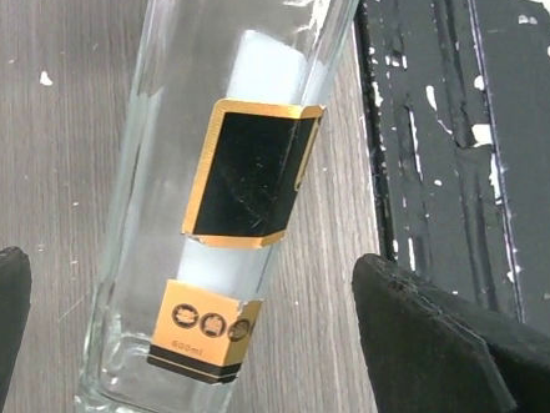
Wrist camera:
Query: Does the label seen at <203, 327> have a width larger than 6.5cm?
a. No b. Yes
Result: a
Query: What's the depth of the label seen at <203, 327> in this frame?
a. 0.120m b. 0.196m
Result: b
